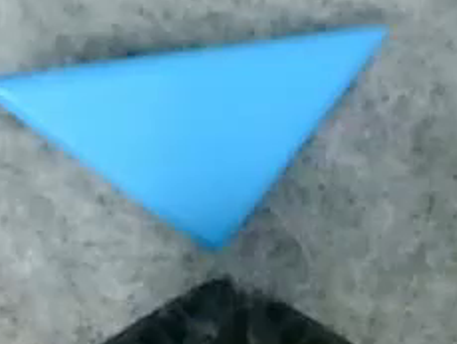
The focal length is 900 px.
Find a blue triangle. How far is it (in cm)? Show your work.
Location: (191, 132)
Endpoints: (183, 52), (209, 247)
Span in pixels = √((209 - 183)² + (247 - 52)²) = 197 px
True span ≈ 2.4 cm
Distance = focal length · true span / span in pixels = 900 · 2.4 / 197 = 11.0 cm
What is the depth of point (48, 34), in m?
0.11
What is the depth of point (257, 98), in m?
0.11
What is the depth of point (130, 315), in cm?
11.8
